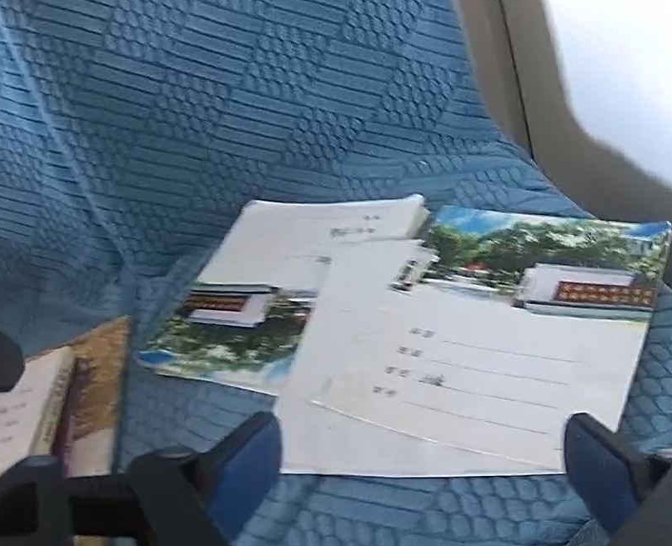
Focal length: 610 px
What's the distance from my viewpoint to the top booklet near 478,370? Measure in inches. Answer in JSON.
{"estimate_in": 13.3}
What's the straight distance from the point at 213,485 over to the top booklet near 478,370? Measure in inches. Answer in JSON.
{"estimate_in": 10.3}
What's the z-distance of the point at 233,188 from the camera? Measure in inches. Answer in JSON.
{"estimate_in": 21.7}
Let me know the depth of the point at 213,485. Measure in inches. Answer in JSON.
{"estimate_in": 3.8}
